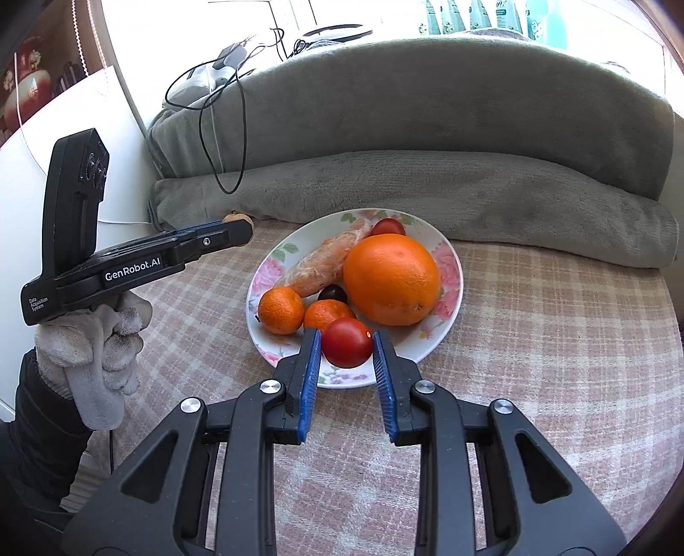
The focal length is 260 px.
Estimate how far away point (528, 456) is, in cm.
4.5
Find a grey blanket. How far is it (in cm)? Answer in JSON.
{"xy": [490, 110], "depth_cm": 18.7}
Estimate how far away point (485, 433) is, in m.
0.060
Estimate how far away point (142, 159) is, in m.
0.386
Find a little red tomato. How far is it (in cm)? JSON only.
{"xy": [345, 340], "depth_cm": 11.5}
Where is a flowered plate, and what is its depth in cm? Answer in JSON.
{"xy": [417, 340], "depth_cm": 16.7}
